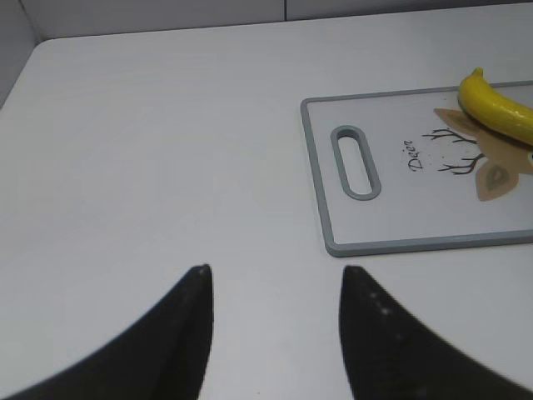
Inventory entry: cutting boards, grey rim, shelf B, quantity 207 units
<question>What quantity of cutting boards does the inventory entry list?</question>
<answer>207 units</answer>
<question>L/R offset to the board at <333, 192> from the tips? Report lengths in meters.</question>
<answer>It comes to 0.063m to the right.</answer>
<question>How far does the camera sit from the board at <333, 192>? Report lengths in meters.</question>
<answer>Around 0.423m.</answer>
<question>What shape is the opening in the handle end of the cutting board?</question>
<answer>It is a long slot with rounded ends.</answer>
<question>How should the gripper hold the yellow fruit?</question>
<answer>Gently around its middle, without squeezing hard</answer>
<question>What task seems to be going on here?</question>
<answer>Possibly picking up or placing the banana</answer>
